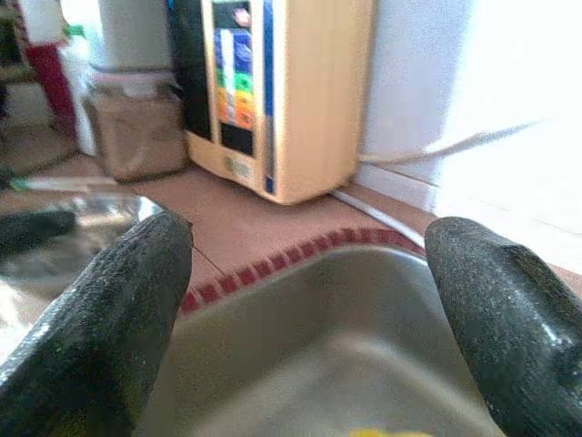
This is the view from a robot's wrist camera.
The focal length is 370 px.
The camera sees the spot at <357, 134> at a depth of 48.3 cm.
The spot at <329, 22> has a depth from the camera of 37.1 cm.
The spot at <461, 17> and the spot at <357, 134> are 17.1 cm apart.
distance from the spot at <135, 183> to the spot at <329, 22> is roughly 33.6 cm
The depth of the spot at <135, 183> exceeds that of the spot at <210, 339> by 19.0 cm.
From the viewpoint of this photo, the spot at <461, 17> is 37.3 cm away.
Of the spot at <304, 25> and the spot at <145, 135>, the shallower in depth is the spot at <304, 25>.
In the real scene, the spot at <304, 25> and the spot at <210, 339> are separated by 30.8 cm, point to point.
